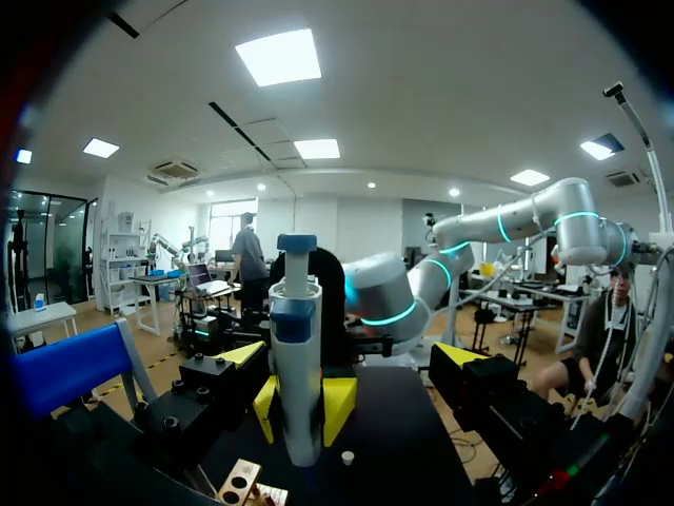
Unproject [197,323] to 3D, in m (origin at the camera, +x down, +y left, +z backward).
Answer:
(0.693, 1.762, -2.125)

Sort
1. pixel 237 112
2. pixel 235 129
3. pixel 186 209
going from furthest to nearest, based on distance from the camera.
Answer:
pixel 186 209, pixel 235 129, pixel 237 112

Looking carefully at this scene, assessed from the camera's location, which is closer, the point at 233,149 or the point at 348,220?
the point at 233,149

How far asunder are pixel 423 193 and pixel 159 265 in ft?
20.216

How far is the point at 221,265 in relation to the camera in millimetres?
5228

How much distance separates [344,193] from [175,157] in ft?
12.357

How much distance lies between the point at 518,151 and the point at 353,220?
3.949 metres

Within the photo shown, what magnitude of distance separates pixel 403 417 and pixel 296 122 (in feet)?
9.184

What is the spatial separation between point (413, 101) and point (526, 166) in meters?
2.400

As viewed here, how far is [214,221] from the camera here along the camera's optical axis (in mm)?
5400

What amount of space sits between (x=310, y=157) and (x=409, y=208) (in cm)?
312.0

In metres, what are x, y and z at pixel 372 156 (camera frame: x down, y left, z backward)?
(-1.694, -0.384, -3.235)

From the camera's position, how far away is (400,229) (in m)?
5.405

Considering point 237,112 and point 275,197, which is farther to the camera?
point 275,197

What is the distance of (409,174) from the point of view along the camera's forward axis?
3.682 metres

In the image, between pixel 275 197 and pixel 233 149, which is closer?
pixel 233 149

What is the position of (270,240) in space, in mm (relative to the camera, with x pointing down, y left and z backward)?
(-574, 1944, -5346)

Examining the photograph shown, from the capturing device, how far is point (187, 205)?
467.5 cm

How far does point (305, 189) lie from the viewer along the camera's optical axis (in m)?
4.737

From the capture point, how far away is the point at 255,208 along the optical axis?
5.430 meters

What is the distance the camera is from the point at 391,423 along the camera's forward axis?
407 mm

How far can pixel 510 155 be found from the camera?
238.8 centimetres

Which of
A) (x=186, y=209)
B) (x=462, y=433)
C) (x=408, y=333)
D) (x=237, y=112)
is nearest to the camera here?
(x=408, y=333)
